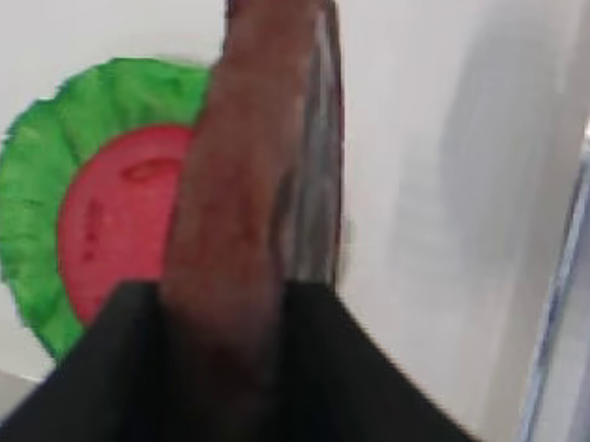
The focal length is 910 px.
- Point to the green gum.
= Not in frame.
- Can you tell how far the spot at (148, 229) is from the camera? In centimetres, please. Roughly is fine. Digits only.
= 30
- What distance separates the spot at (259, 296) from the camera? In centimetres, please. Roughly is fine. Digits only.
= 11
- Check: the tomato slice located at (111, 225) nearer than 70 centimeters to camera? (yes/no)
= Yes.
